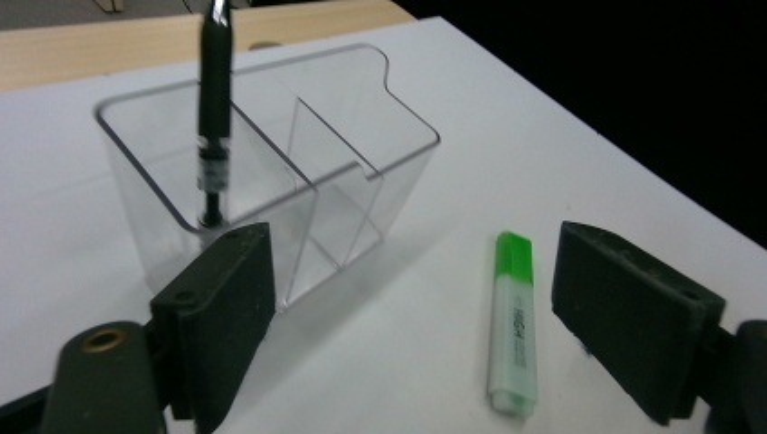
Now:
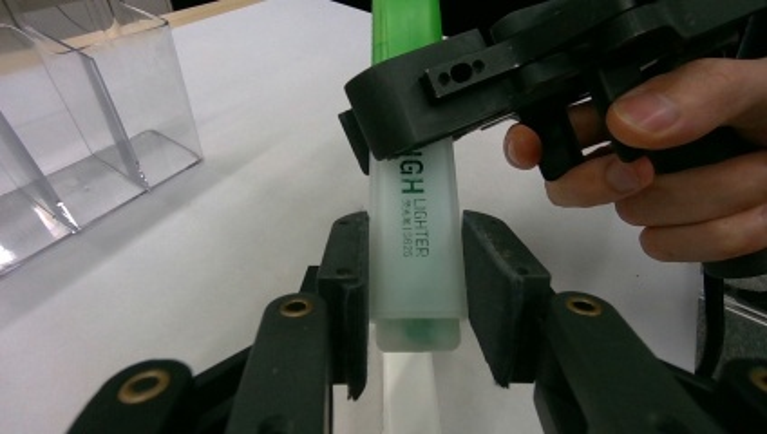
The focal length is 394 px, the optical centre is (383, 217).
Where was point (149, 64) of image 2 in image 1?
[408, 174]
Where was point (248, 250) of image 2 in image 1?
[440, 372]
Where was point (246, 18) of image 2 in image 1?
[395, 43]
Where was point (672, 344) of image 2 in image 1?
out of view
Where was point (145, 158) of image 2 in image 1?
[355, 245]
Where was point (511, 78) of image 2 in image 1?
moved
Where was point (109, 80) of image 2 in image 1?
[379, 192]
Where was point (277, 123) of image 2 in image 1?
[444, 204]
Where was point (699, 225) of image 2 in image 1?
out of view
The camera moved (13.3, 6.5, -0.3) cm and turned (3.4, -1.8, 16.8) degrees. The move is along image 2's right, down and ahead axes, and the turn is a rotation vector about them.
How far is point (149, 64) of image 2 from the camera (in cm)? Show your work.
Match in image 1: (408, 174)
Lens distortion: small
Corrected for the turn = (408, 174) rotated by (-3.4, 1.8, -16.8) degrees = (410, 190)
Disparity in x = 410 - 149 = 261 px
Pixels from centre = 410 - 383 = 27 px
Depth = (focal length * move right - pixels from centre * move ahead) / disparity = (394 * 13.3 - 27 * (-0.3)) / 261 = (5240.2 - (-8.1)) / 261 = 5248.3 / 261 = 20.1 cm
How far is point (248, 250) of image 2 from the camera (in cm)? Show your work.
Match in image 1: (440, 372)
Lens distortion: small
Corrected for the turn = (440, 372) rotated by (-3.4, 1.8, -16.8) degrees = (501, 375)
Disparity in x = 501 - 248 = 253 px
Pixels from centre = 501 - 383 = 118 px
Depth = (focal length * move right - pixels from centre * move ahead) / disparity = (394 * 13.3 - 118 * (-0.3)) / 253 = (5240.2 - (-35.4)) / 253 = 5275.6 / 253 = 20.9 cm
